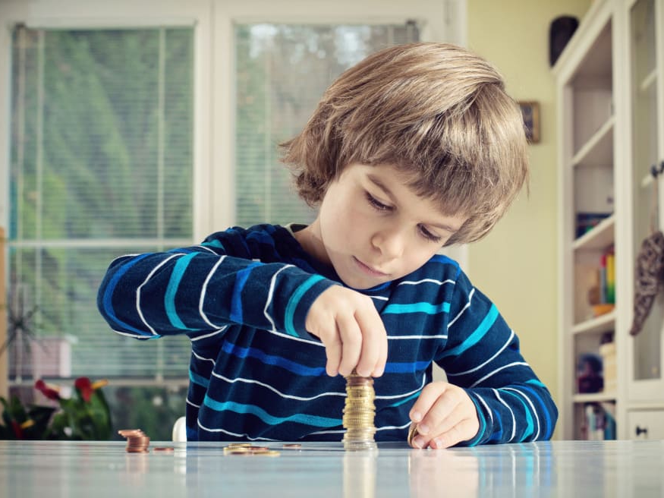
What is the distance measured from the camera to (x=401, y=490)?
36cm

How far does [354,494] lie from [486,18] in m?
4.32

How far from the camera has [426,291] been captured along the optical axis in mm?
1306

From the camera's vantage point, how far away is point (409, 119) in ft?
3.57

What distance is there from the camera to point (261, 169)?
15.1 feet

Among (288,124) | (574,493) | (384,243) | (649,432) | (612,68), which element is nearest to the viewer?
(574,493)

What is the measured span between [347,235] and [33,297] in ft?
12.5

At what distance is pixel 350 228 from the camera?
110 cm

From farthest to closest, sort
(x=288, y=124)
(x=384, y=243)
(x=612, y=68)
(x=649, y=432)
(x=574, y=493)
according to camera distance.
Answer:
(x=288, y=124), (x=612, y=68), (x=649, y=432), (x=384, y=243), (x=574, y=493)

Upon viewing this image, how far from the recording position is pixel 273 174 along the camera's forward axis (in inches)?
181

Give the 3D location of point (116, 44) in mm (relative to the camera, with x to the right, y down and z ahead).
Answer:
(-1090, -1035, 4644)

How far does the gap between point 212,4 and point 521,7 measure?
1.55 m

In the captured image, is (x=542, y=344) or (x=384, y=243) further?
(x=542, y=344)

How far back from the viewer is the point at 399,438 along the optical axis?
4.17ft

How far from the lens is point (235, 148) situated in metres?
4.63

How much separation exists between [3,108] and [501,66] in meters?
2.51

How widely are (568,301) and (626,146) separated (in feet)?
3.64

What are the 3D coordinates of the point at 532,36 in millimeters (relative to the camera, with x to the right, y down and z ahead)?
(965, -1021, 4400)

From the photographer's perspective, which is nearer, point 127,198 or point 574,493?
point 574,493

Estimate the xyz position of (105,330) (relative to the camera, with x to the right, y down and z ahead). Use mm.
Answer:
(-1119, 404, 4543)

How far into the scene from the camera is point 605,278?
152 inches

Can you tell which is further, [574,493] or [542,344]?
[542,344]

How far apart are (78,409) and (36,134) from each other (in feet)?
5.24
